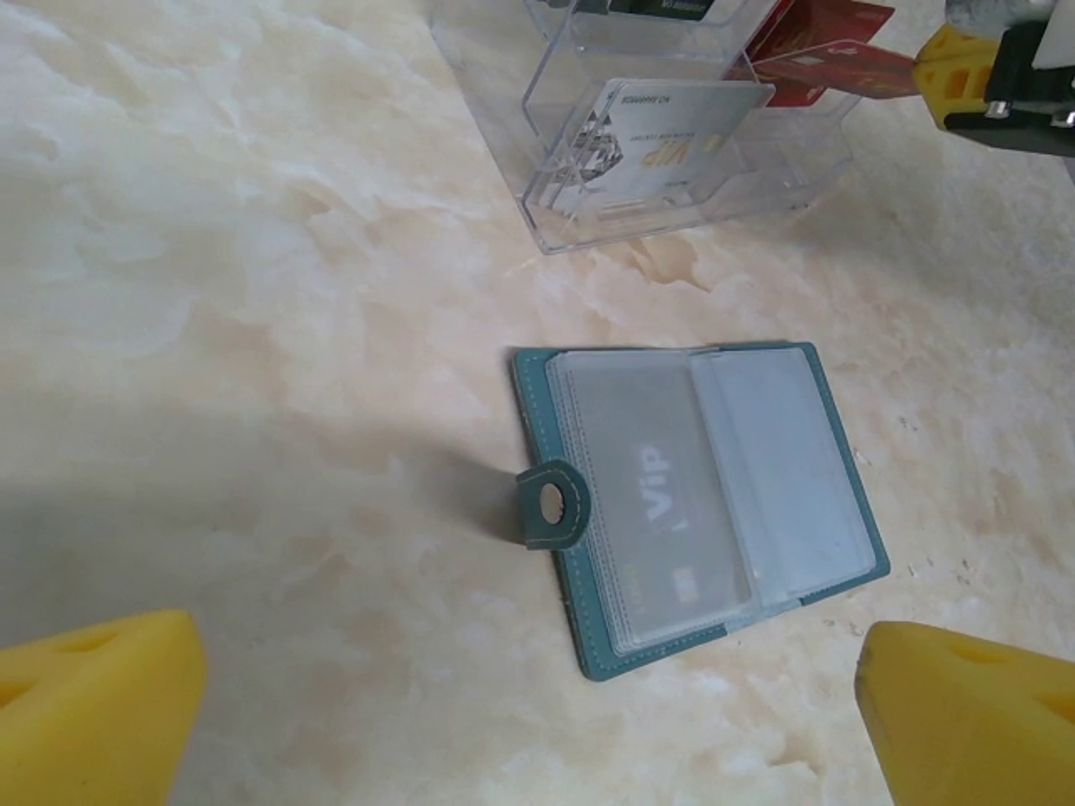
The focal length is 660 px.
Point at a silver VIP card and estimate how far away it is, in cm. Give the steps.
Pixel: (664, 487)
Endpoints: (615, 351), (685, 633)
Size in the image = sqrt((685 - 615)**2 + (633 - 351)**2) = 291 px
True size ~ 9.4 cm
Depth = focal length * true size / size in the image = 660 * 9.4 / 291 = 21.3 cm
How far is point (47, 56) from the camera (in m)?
0.174
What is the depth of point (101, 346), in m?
0.157
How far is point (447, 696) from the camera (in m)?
0.170
